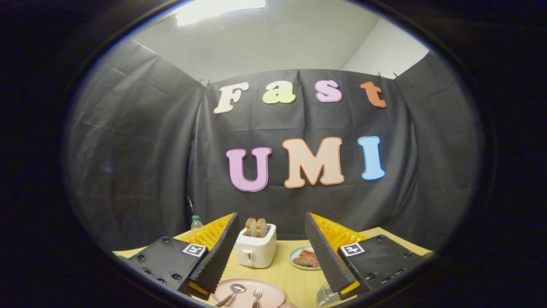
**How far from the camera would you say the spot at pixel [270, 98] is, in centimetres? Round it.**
93 centimetres

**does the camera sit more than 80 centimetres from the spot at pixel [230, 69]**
yes

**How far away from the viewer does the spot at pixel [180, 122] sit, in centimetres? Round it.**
86 centimetres

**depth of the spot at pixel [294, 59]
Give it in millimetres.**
1273 millimetres

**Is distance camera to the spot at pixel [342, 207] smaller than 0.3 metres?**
no

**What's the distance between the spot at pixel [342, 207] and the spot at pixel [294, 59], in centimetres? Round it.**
182 centimetres

